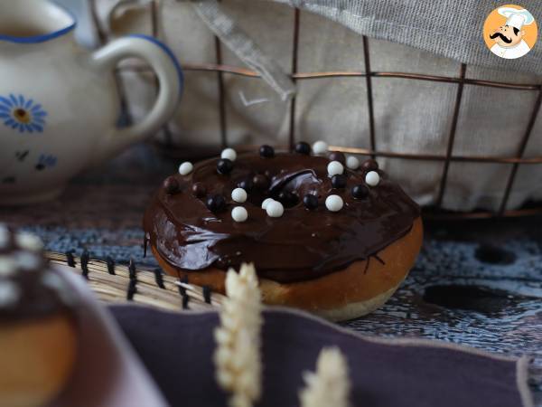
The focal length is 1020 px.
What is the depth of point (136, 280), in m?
0.360
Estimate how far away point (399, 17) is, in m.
0.383
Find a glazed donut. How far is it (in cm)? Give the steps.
Pixel: (287, 227)
Opposite edges: (146, 211), (420, 246)
Span in the image = sqrt((420 - 146)**2 + (246 - 211)**2) = 276 px
Actual span ~ 9.8 cm
Distance = focal length * actual span / span in the image = 1020 * 9.8 / 276 = 36.2 cm
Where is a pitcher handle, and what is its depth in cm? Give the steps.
Pixel: (164, 91)
Opposite edges: (135, 141), (147, 35)
Span in the image = sqrt((147 - 135)**2 + (141 - 35)**2) = 107 px
Actual span ~ 4.5 cm
Distance = focal length * actual span / span in the image = 1020 * 4.5 / 107 = 42.9 cm
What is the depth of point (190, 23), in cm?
44.0
